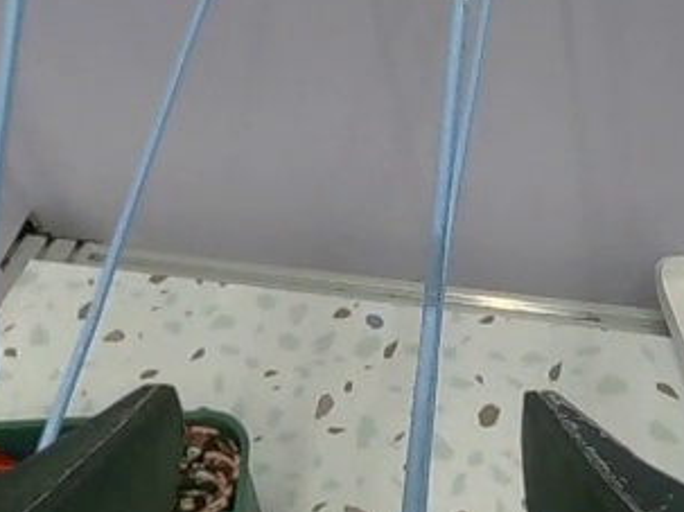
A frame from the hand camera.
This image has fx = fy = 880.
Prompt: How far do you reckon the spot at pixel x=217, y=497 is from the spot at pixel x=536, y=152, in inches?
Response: 12.2 in

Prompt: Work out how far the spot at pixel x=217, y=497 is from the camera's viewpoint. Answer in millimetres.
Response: 530 mm

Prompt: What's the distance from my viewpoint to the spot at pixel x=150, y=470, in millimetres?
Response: 130 mm

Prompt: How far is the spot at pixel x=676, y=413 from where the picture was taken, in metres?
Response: 0.579 m

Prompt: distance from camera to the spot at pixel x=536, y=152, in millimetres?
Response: 604 mm

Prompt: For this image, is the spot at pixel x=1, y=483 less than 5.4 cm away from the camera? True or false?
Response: False

